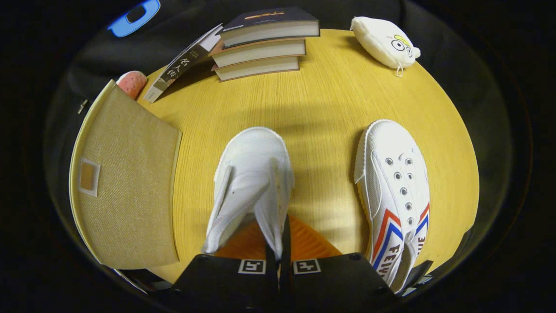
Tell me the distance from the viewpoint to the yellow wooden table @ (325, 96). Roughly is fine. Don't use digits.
Two hundred thirty-two millimetres.
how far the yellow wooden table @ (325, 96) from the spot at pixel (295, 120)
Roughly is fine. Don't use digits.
Seventy-three millimetres.
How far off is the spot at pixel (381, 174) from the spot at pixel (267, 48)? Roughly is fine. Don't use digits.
Two hundred seventy-six millimetres.
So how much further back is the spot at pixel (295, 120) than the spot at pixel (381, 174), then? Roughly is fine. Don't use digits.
Ninety-three millimetres.
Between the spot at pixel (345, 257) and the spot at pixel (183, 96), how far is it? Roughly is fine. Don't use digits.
Four hundred thirty-four millimetres.
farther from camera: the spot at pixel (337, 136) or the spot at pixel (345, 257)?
The spot at pixel (337, 136).
